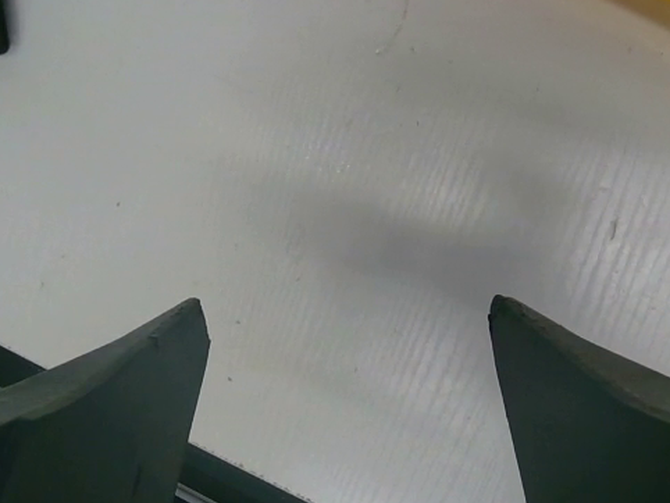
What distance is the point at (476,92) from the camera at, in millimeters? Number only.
217
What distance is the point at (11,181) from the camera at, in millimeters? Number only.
292
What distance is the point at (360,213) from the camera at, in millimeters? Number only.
237
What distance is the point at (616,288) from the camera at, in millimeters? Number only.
210
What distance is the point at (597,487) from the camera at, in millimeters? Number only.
84
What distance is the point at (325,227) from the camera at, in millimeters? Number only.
243
